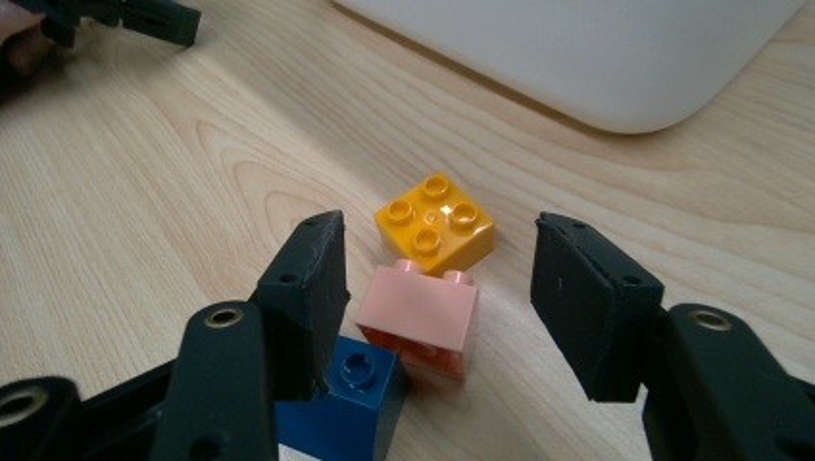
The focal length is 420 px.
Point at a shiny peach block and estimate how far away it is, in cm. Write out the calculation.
Location: (418, 310)
Edge pixels: (362, 302), (472, 328)
Size in pixels = sqrt((472 - 362)**2 + (328 - 302)**2) = 113 px
True size ~ 3.2 cm
Distance from the camera = focal length * true size / size in pixels = 420 * 3.2 / 113 = 11.9 cm
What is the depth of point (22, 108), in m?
0.264
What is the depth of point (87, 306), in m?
0.174
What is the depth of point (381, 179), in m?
0.187
